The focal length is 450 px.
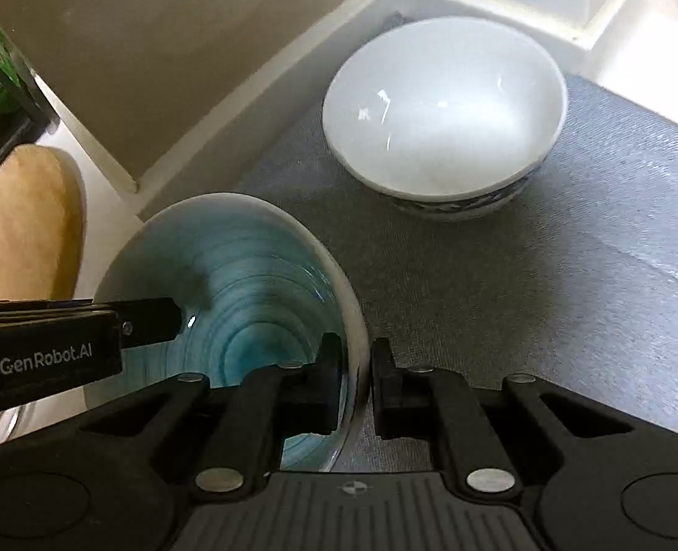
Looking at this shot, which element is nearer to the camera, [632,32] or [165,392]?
[165,392]

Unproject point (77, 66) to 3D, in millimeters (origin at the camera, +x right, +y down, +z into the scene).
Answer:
(-122, -93, 171)

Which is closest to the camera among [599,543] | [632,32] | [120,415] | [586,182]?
[599,543]

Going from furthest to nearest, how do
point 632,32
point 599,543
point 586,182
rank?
point 632,32, point 586,182, point 599,543

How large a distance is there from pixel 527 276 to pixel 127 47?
0.22 m

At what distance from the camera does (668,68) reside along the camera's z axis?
23.6cm

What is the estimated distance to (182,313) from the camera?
170 mm

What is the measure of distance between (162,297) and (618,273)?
0.671 ft

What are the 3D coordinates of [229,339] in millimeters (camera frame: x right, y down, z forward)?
(-43, 25, 176)

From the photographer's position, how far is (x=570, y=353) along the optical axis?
0.624ft

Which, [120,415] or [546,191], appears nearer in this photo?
[120,415]

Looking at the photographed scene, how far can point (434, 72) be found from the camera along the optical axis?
0.22m

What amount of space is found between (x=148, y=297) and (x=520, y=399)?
0.14 m

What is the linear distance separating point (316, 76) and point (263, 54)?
3.7 centimetres

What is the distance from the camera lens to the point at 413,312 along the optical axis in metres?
0.22

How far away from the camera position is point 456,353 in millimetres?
207

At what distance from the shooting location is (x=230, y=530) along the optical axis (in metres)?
0.05

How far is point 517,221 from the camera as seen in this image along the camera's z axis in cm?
22.3

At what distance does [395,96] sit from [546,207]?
0.10 meters

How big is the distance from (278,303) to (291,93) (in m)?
0.15

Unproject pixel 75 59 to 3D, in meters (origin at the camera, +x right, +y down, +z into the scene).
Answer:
(-0.122, -0.096, 0.168)

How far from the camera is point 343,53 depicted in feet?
0.88

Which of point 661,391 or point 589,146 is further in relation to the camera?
point 589,146
